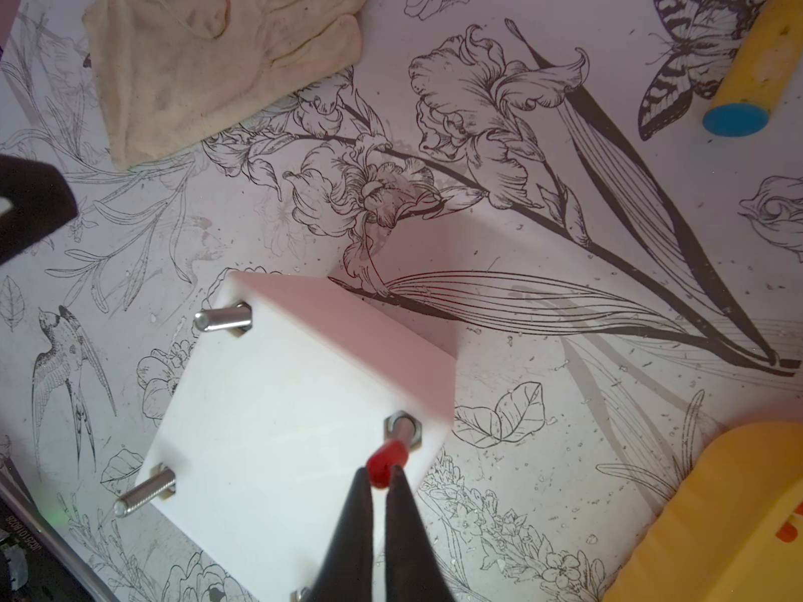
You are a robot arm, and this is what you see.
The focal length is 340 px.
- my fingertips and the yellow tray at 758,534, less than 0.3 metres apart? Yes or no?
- yes
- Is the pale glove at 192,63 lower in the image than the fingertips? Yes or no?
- No.
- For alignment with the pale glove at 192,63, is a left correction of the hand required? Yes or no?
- yes
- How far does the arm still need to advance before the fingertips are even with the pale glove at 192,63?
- 250 millimetres from the fingertips.
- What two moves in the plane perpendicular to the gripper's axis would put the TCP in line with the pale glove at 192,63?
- The gripper should go 146 millimetres left and 121 millimetres up.
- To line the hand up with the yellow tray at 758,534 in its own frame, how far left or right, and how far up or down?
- Move 153 millimetres right and 53 millimetres down.
